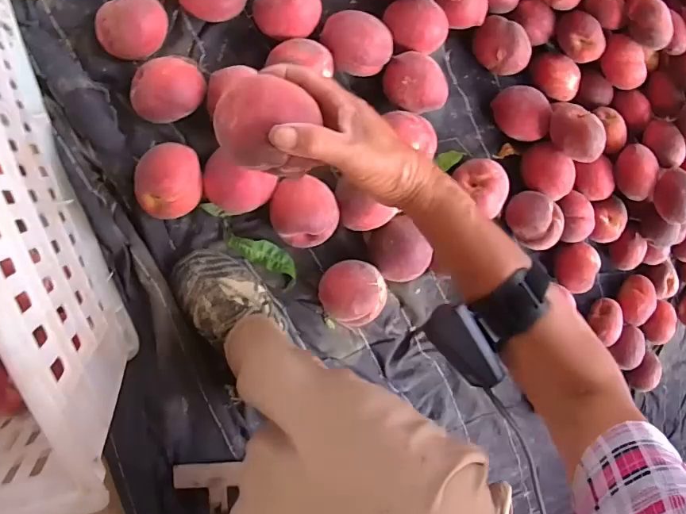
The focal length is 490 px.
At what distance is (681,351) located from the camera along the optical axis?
0.879 m

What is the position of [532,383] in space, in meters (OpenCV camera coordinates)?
(0.151, 0.092, 0.349)

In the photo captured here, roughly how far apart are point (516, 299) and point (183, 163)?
340 mm

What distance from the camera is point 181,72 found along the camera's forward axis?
18.31 inches

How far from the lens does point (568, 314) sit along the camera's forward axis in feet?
1.090

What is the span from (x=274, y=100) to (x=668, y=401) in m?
1.059

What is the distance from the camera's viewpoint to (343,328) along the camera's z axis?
0.605 m

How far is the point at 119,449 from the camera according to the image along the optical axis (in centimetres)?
50.8

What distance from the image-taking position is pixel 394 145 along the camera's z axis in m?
0.334

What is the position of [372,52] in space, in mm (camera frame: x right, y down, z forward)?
(42, -229, 517)

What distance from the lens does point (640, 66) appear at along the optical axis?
58.1 cm

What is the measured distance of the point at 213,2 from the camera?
47.3 cm

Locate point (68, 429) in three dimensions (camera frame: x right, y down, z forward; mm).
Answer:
(-162, 104, 246)

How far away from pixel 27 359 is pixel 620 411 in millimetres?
408

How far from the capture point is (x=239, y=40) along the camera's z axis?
1.757 ft
